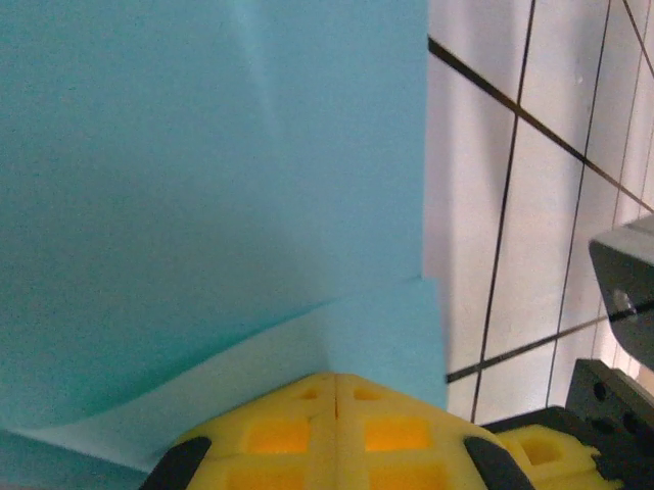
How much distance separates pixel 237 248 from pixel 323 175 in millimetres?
26

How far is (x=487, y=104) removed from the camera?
135mm

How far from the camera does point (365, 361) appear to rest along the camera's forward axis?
0.338ft

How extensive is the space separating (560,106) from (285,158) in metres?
0.163

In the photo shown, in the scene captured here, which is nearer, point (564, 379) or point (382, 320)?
point (382, 320)

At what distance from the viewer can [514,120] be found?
0.151m

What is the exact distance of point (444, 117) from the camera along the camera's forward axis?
0.117 metres

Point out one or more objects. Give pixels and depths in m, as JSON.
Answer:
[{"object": "paper", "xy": [205, 184], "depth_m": 0.069}]

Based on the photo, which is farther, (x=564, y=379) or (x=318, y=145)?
(x=564, y=379)

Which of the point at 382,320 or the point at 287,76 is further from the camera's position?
the point at 382,320

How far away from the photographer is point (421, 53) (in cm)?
10.6

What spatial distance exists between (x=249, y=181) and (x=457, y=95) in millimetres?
78

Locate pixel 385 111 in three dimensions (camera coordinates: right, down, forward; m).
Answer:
(0.015, -0.033, 0.099)

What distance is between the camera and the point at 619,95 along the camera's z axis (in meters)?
0.259

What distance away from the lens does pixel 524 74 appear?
152mm

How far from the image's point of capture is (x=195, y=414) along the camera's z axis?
0.230 ft

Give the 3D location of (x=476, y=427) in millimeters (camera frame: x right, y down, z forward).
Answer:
(26, 30, 68)
